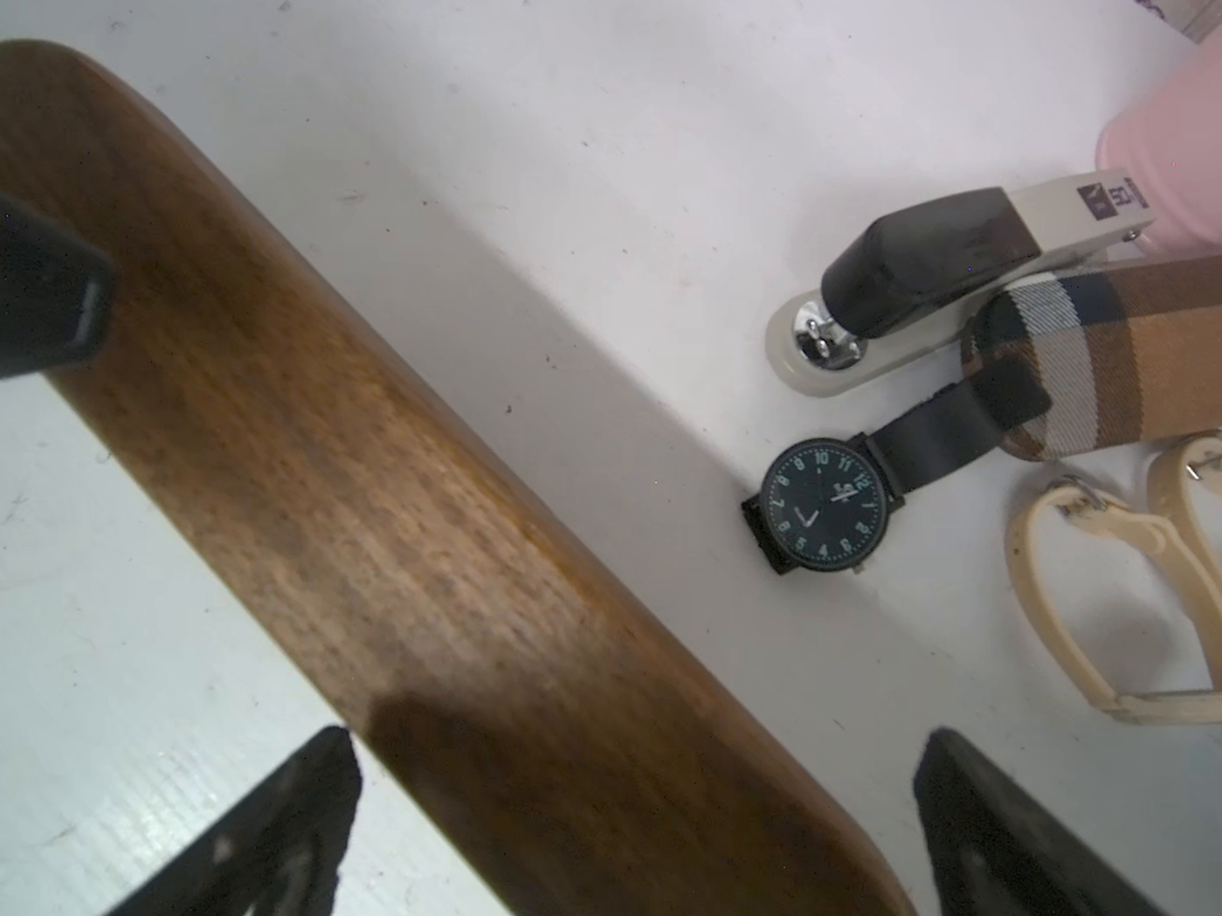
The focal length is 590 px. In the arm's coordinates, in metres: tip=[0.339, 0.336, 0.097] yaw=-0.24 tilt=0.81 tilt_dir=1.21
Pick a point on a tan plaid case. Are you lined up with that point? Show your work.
Tan plaid case: pixel (1166, 347)
Going straight down, the gripper lands at: (629, 761)
Offset right in the image ≈ 0.188 m
Offset up in the image ≈ 0.108 m
Image right, in the arm's axes = (cos(yaw), sin(yaw)) = (cos(-0.24), sin(-0.24)) = (0.971, -0.238)
Image up, in the arm's axes = (-sin(yaw), cos(yaw)) = (0.238, 0.971)
Move = offset right · image right + offset up · image up = 0.188 · (0.971, -0.238) + 0.108 · (0.238, 0.971) = (0.208, 0.060) m
Goal = tip + move = (0.339, 0.336) + (0.208, 0.060) = (0.547, 0.396) m
Length of the move = √(0.208² + 0.060²) = 0.216 m
Lined up (within 0.02 m)? 0.216 ≥ 0.02, so no
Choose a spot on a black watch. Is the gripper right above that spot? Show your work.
Black watch: pixel (834, 485)
Going straight down, the gripper lands at: (629, 761)
Offset right in the image ≈ 0.076 m
Offset up in the image ≈ 0.065 m
Image right, in the arm's axes = (cos(yaw), sin(yaw)) = (cos(-0.24), sin(-0.24)) = (0.971, -0.238)
Image up, in the arm's axes = (-sin(yaw), cos(yaw)) = (0.238, 0.971)
Move = offset right · image right + offset up · image up = 0.076 · (0.971, -0.238) + 0.065 · (0.238, 0.971) = (0.089, 0.045) m
Goal = tip + move = (0.339, 0.336) + (0.089, 0.045) = (0.428, 0.381) m
Length of the move = √(0.089² + 0.045²) = 0.100 m
Lined up (within 0.02 m)? 0.100 ≥ 0.02, so no
